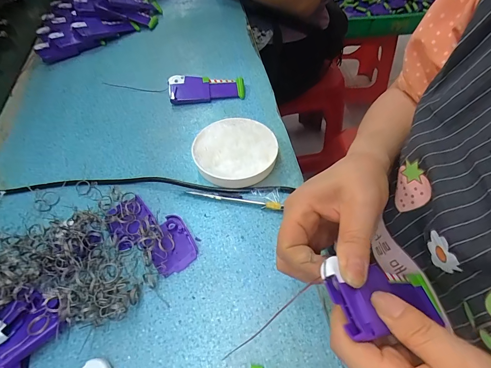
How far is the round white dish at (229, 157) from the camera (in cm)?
38.9
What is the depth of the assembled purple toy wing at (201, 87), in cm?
48.8
